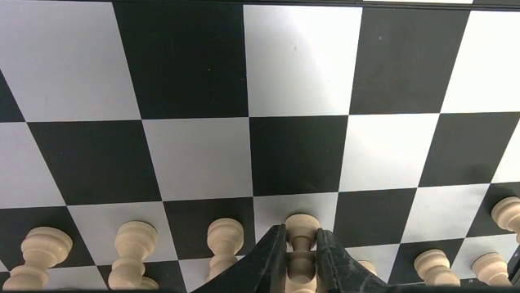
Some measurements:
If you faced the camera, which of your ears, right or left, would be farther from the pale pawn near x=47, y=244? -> left
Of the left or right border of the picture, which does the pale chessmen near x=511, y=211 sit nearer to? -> right
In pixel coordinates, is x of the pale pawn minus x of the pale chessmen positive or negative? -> negative
